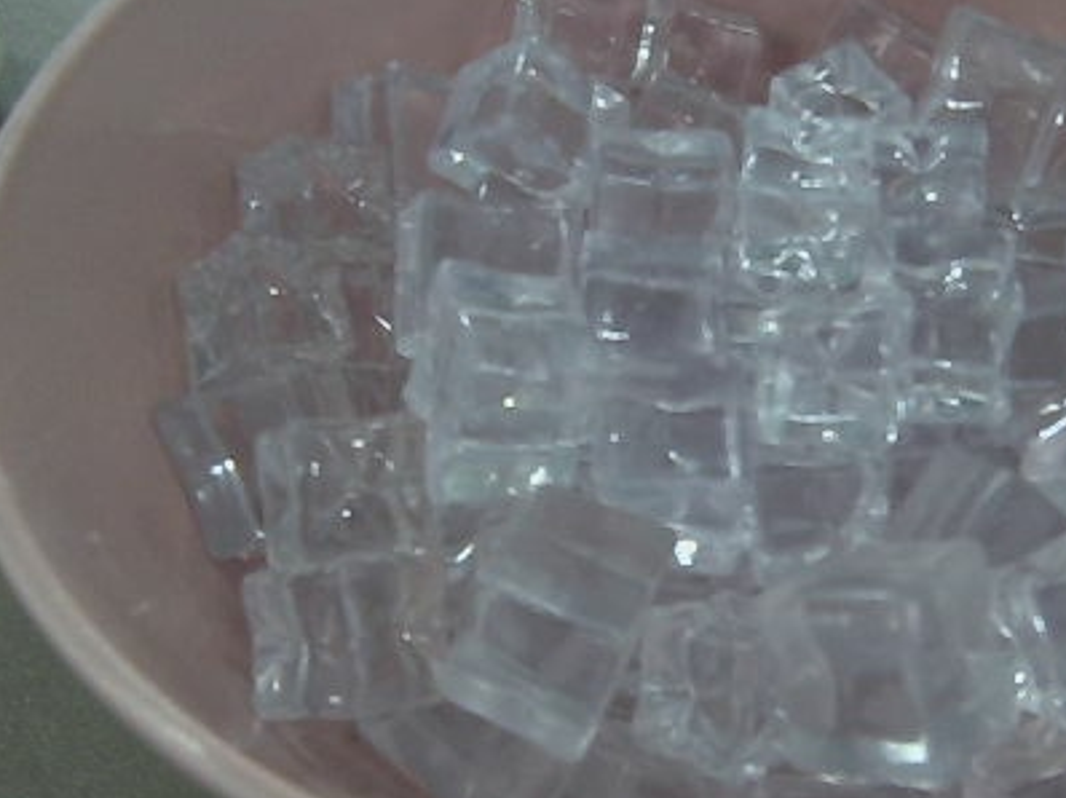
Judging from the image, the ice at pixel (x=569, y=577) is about 3.0 cm long.
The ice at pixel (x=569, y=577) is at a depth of 15.6 cm.
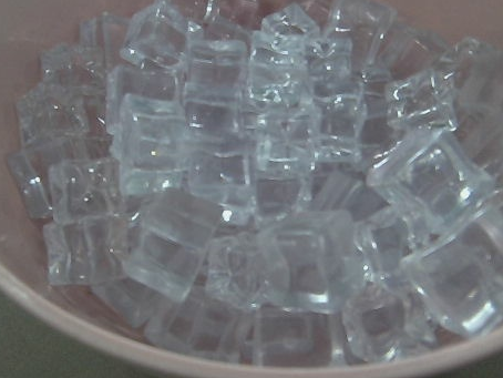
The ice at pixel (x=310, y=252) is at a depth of 14.6 cm.
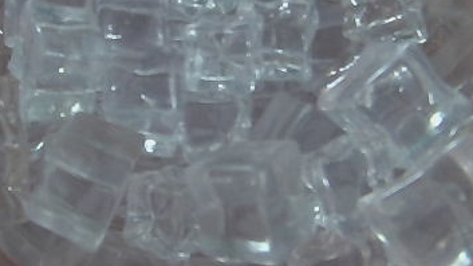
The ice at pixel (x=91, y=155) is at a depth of 15.3 cm.
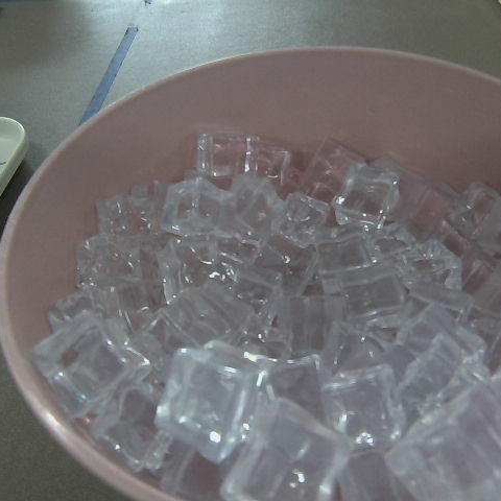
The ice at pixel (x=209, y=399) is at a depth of 13.8 cm.
